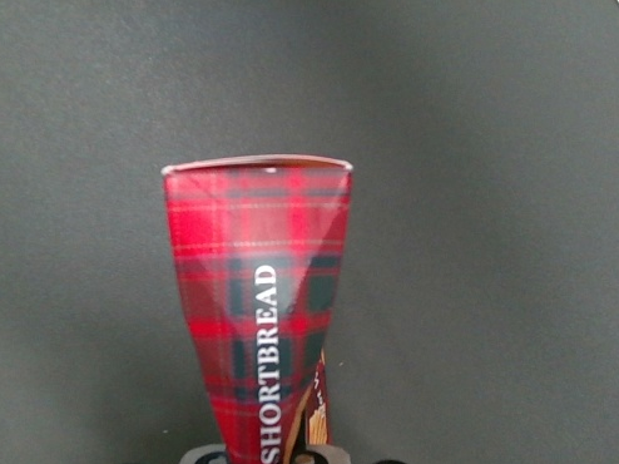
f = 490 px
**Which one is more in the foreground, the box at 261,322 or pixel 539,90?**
the box at 261,322

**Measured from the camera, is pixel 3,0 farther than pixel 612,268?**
no

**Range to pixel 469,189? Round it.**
23 cm

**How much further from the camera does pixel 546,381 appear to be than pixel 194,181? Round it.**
14 cm

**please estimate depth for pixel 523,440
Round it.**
23 cm

